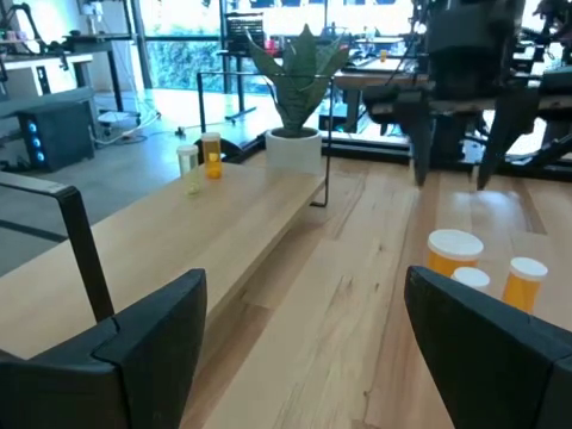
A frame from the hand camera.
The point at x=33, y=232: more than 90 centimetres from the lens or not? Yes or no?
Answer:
Yes.
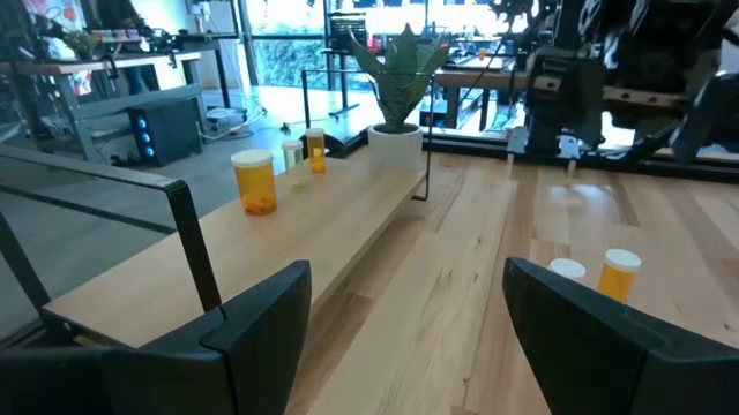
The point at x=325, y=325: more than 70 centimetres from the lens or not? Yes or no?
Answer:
No.
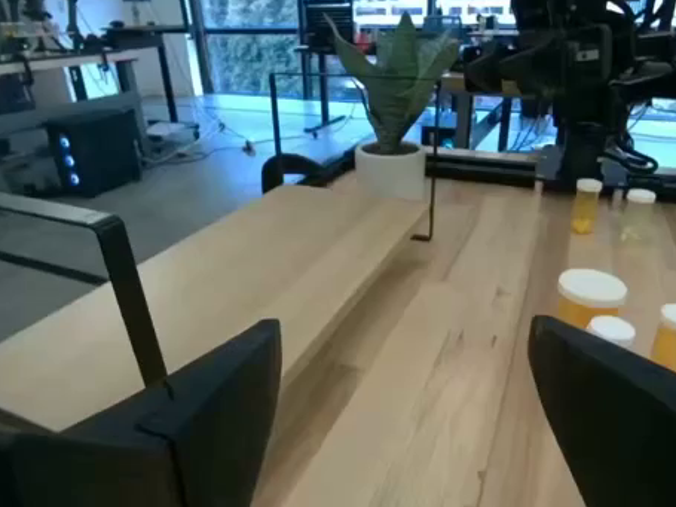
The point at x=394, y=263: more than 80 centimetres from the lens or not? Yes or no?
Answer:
No.
